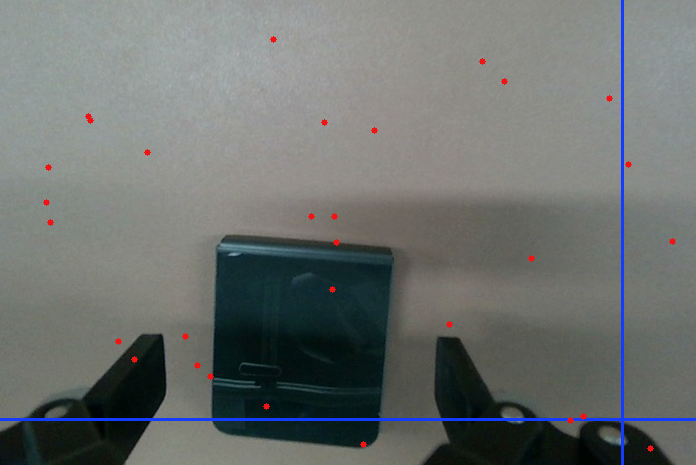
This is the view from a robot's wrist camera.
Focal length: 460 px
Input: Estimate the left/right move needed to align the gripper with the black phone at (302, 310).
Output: 0.002 m left
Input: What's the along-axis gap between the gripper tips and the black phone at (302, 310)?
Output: 0.026 m
